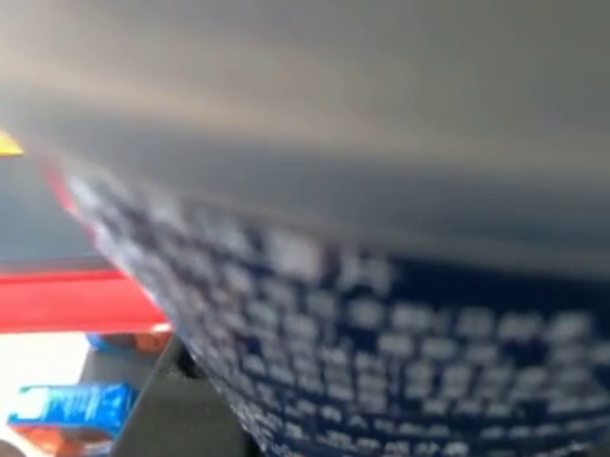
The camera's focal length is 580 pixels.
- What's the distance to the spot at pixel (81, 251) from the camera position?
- Seen from the camera, the spot at pixel (81, 251) lies at a depth of 35.1 cm.
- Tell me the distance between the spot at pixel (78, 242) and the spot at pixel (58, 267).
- The spot at pixel (78, 242) and the spot at pixel (58, 267) are 1.8 cm apart.
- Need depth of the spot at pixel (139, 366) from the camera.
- The spot at pixel (139, 366) sits 72.9 cm from the camera.
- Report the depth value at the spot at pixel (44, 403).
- Measured from the camera, the spot at pixel (44, 403) is 62.8 cm away.
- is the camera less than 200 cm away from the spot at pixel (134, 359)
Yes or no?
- yes
